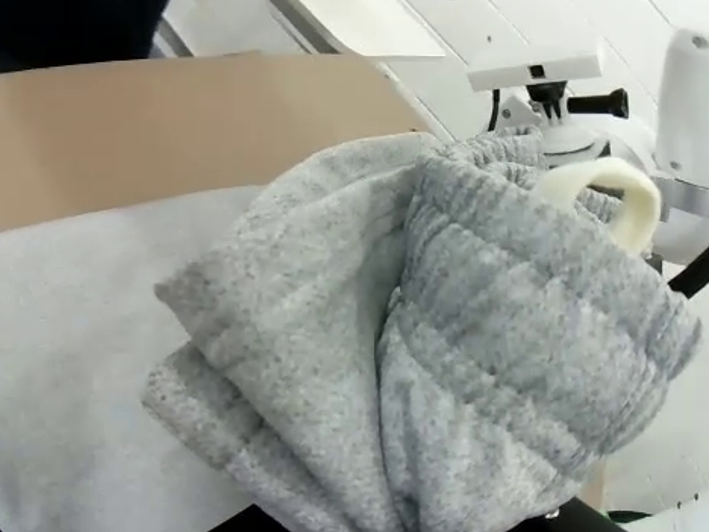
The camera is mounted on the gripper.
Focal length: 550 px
Which sits closer to the camera, the point at (100, 303) or the table at (74, 137), in this frame?

The point at (100, 303).

Find the distance between the point at (593, 340) and the table at (74, 137). Don't use digits.

Thirty-one centimetres.

With the point at (282, 349) as zero, what's the depth of the point at (68, 184)? Don't use digits.

Nineteen centimetres.

So how far is the point at (638, 372) from the point at (661, 31)? Don't use digits.

One hundred seventy-five centimetres.

Give me the depth of the point at (593, 340). Don't use digits.

Eight centimetres.

